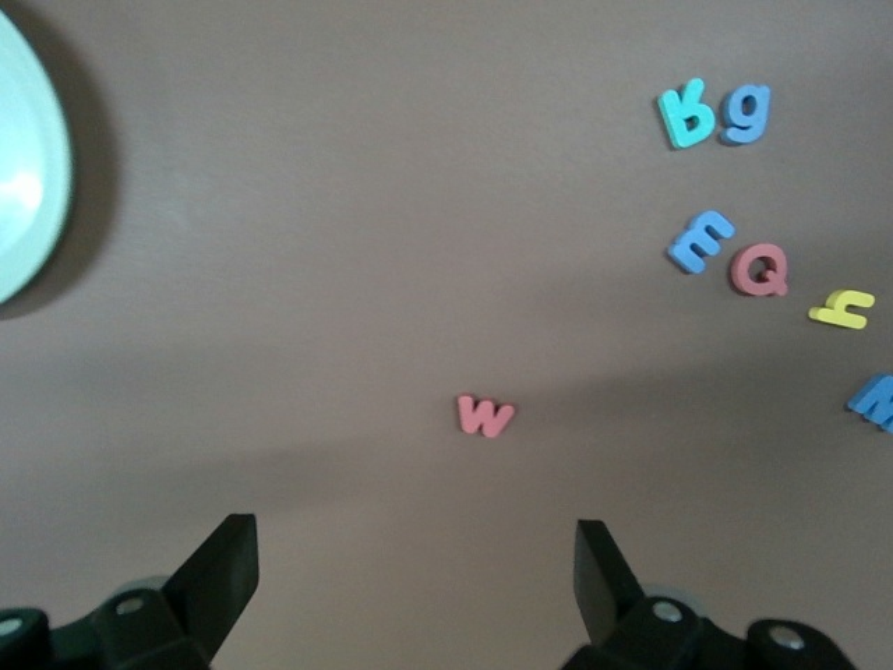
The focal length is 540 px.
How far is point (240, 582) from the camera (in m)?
0.141
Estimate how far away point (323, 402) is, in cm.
35.2
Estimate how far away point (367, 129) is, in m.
0.320
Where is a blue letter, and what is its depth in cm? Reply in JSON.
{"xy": [695, 243], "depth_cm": 33.5}
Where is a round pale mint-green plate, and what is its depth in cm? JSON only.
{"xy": [35, 145], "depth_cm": 30.4}
